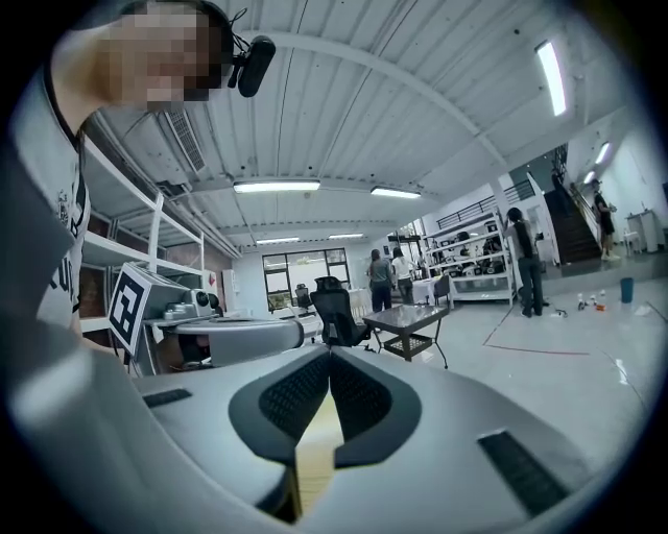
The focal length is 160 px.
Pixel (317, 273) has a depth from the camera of 459.2 cm.
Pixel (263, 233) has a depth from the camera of 363.4 cm.
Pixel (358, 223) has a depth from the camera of 438.6 cm.
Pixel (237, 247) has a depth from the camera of 422.6 cm.
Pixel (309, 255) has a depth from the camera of 461.5 cm.
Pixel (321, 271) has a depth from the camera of 462.1 cm.
